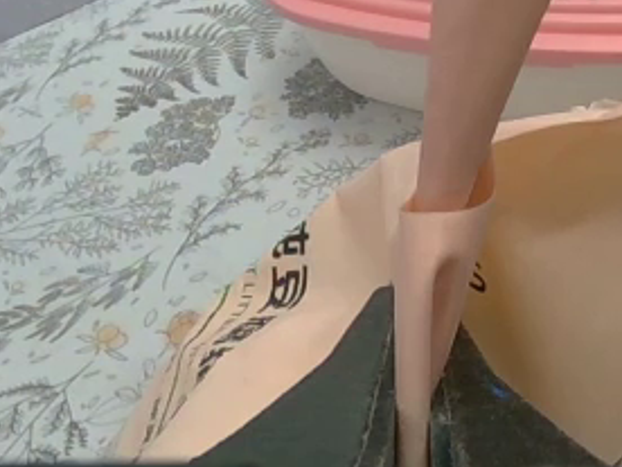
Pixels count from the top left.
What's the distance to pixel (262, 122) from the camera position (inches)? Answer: Roughly 20.7 inches.
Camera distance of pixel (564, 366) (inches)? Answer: Roughly 5.6 inches.
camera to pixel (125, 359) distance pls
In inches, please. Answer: Roughly 17.0 inches.
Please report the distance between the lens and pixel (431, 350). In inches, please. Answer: Roughly 4.1 inches.
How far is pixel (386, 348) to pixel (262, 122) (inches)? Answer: Roughly 16.5 inches.
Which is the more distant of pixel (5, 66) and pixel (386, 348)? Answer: Pixel (5, 66).
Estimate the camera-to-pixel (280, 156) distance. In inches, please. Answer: Roughly 19.7 inches.
